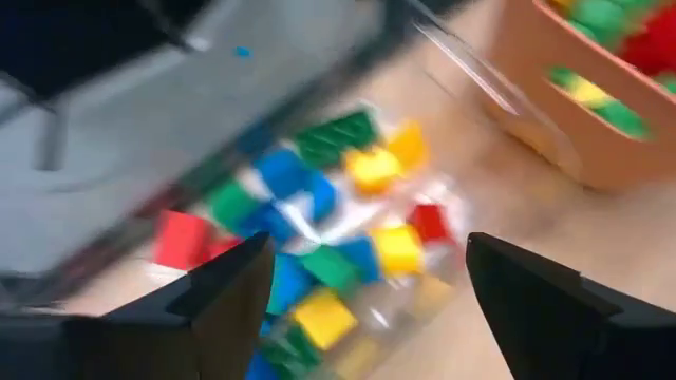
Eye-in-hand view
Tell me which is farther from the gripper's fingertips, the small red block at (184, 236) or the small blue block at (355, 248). the small red block
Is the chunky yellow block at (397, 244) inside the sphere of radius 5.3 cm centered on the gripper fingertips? no
